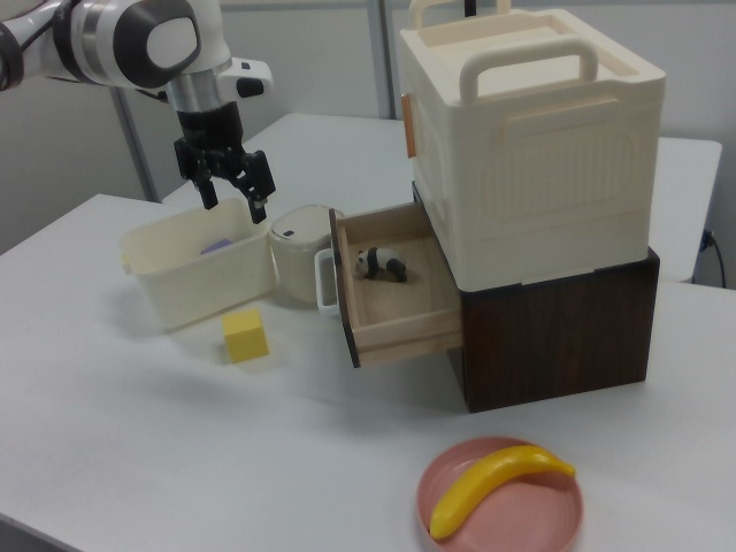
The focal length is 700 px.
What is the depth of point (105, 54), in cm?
71.5
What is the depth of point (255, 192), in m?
0.903
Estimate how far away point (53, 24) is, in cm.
74.1
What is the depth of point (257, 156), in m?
0.883
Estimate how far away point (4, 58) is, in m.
0.707
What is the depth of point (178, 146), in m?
0.938
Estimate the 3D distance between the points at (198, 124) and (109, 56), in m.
0.158
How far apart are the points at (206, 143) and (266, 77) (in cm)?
11.1
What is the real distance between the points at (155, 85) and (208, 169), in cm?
19.0
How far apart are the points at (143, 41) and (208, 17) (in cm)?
10.8
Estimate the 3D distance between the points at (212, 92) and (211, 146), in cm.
7.2
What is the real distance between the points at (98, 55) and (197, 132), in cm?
16.5
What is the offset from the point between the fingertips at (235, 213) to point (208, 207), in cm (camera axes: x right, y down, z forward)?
-4.0, -0.9, 1.5
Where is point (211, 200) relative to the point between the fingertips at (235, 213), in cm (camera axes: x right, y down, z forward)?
-3.7, -1.9, 1.5
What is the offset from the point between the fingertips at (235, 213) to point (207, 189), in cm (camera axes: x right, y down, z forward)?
-3.9, -3.4, 0.4
